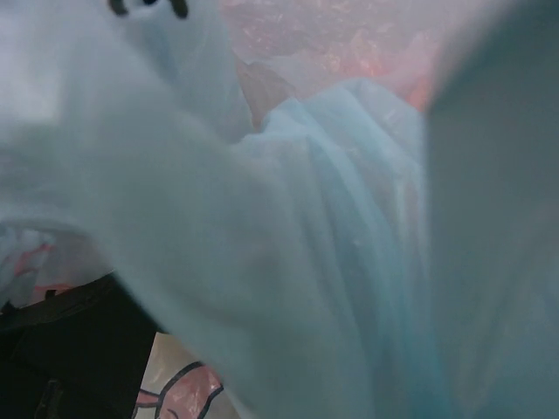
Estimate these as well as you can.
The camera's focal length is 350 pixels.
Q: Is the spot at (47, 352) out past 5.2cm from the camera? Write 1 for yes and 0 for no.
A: 1
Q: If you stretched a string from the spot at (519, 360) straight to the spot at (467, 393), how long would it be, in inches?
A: 0.8in
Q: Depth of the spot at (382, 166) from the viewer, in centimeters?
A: 17.0cm
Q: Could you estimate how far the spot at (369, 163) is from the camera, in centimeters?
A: 17.1cm
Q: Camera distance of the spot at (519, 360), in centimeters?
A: 6.0cm
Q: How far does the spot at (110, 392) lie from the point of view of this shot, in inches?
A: 3.9in
